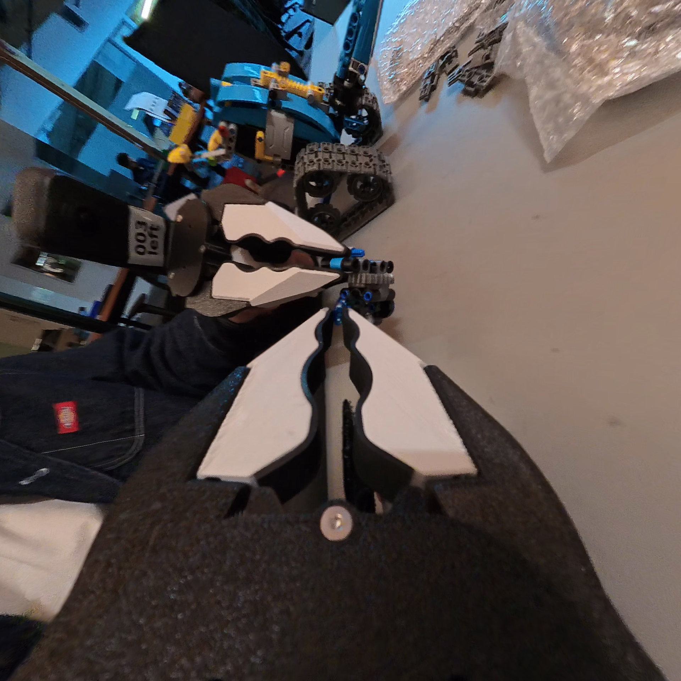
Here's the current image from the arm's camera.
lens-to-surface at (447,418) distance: 76 mm
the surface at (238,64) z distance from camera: 264 mm
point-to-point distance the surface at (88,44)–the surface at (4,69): 1231 mm
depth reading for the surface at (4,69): 4249 mm
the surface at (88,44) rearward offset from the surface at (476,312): 4279 mm
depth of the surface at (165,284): 1691 mm
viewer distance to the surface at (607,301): 143 mm
